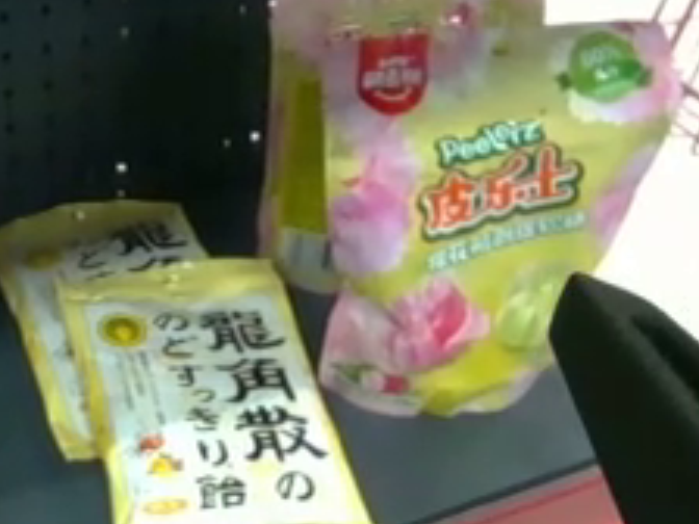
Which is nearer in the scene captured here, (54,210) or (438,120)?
(438,120)

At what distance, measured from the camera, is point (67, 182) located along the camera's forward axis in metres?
0.634

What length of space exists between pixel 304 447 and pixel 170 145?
0.236 m

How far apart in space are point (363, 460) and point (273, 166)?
0.168 metres

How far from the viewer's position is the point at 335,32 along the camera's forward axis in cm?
50.3

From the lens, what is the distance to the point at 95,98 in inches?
24.12

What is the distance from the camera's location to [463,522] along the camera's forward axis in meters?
0.541

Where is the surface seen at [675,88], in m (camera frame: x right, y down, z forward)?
(0.146, -0.079, 0.540)

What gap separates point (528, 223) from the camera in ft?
1.792

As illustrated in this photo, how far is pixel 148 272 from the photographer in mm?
596

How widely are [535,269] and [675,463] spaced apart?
450 millimetres

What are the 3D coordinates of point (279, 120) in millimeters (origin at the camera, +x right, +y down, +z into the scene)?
(-39, -75, 556)

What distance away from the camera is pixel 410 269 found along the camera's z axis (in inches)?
20.84

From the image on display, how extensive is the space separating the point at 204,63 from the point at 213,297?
152mm

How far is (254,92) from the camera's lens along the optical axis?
676 mm

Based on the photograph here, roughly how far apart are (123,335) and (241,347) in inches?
2.59

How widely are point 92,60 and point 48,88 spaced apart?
0.030 m

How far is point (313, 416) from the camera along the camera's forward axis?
0.544m

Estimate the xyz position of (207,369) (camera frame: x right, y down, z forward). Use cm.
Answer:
(-7.6, 5.8, 54.7)

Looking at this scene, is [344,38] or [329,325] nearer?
[344,38]
